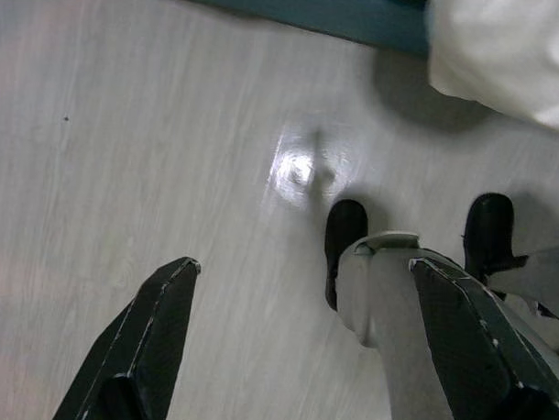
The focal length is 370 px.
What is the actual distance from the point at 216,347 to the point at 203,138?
411 millimetres

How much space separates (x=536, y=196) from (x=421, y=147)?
227 millimetres

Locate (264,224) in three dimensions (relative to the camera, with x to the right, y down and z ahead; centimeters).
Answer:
(-2.9, 2.7, 70.8)

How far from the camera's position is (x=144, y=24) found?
687 millimetres

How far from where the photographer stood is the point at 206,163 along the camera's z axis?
0.703m

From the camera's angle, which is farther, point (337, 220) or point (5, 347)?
point (5, 347)

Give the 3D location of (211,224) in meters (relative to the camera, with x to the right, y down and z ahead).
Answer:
(-0.131, 0.027, 0.715)

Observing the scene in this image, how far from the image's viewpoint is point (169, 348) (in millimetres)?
86

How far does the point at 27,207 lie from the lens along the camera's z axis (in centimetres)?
75.1

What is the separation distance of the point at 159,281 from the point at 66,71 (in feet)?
2.577

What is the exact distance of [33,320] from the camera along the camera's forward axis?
791 mm

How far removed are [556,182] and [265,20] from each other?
1.934 feet

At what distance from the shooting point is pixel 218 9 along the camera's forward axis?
2.183 ft

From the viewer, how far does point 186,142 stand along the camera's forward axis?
0.703 metres

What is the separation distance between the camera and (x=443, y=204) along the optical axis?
67.9 cm
